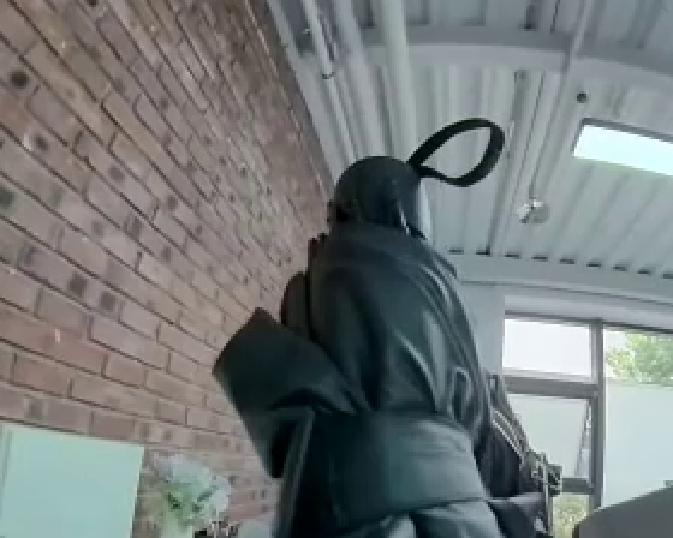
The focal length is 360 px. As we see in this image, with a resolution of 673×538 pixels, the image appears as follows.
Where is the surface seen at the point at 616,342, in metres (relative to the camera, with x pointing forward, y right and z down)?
(2.595, 2.413, 0.481)

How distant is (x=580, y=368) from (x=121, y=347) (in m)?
3.147

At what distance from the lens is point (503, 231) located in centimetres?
264.1

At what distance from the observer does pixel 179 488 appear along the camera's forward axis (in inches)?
22.22

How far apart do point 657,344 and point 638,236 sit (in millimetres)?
1118

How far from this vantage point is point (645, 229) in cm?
215.8

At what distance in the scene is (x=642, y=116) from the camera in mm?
1553

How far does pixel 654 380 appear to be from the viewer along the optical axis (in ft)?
7.657

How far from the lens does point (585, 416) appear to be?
2352 millimetres

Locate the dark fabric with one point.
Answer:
(383,510)

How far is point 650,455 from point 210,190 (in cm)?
341.0

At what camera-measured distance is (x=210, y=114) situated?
3.352ft

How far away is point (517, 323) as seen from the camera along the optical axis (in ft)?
9.468

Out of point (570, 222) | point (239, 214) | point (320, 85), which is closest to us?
point (239, 214)

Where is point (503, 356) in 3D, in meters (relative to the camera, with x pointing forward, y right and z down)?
(2.761, 1.384, 0.670)

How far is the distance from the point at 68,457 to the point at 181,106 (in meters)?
0.814

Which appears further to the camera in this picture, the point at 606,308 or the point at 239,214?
the point at 606,308

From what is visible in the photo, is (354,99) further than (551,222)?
No
